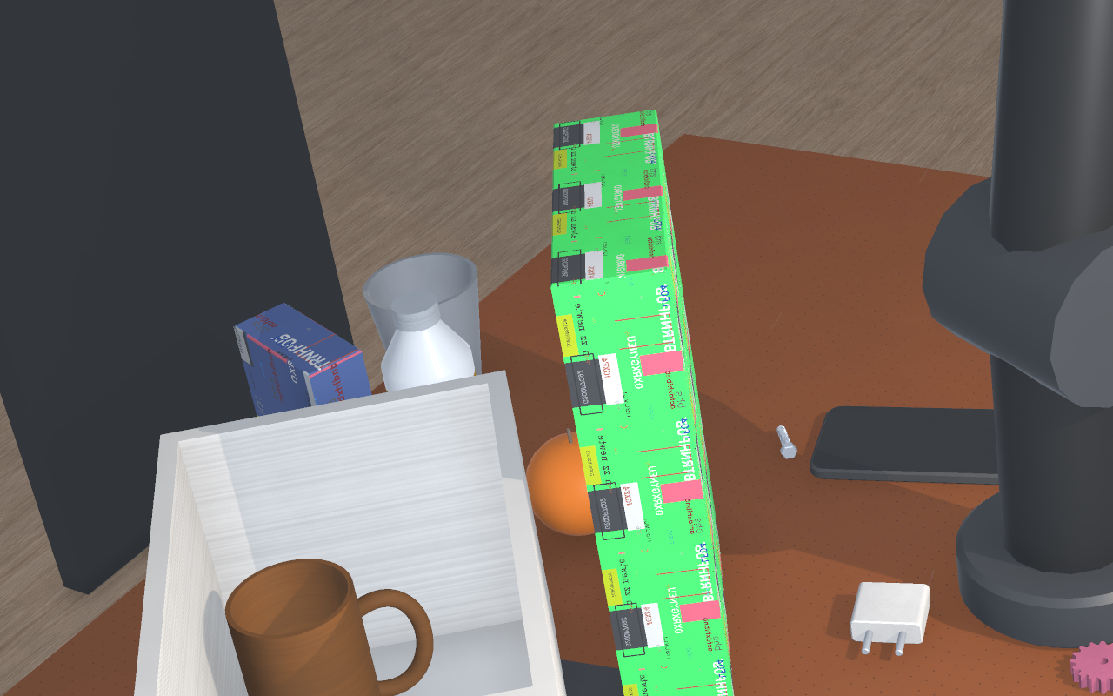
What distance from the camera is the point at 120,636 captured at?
1411 mm

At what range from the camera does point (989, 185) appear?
4.002 feet

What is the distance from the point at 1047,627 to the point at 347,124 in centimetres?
315.8

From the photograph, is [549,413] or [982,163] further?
[982,163]

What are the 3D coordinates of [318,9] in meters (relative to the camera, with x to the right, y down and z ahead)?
(-0.514, -0.732, 4.842)

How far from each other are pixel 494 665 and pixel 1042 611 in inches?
12.51

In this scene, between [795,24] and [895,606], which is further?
[795,24]

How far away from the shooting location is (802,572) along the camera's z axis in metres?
1.357

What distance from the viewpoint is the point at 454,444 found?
128.7cm

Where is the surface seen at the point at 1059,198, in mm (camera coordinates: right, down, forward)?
(258, -76, 1149)

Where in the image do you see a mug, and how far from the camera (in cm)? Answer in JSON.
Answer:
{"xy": [320, 646], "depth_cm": 120.8}

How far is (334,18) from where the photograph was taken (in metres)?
4.778

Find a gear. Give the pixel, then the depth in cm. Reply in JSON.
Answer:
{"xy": [1094, 667], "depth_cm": 122.7}

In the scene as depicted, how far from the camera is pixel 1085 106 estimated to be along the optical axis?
1125 millimetres

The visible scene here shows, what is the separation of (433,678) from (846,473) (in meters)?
0.303

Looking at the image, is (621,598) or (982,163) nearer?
(621,598)

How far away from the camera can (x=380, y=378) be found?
3.428m

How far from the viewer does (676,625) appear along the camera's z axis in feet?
3.949

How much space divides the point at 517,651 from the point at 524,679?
0.027 metres
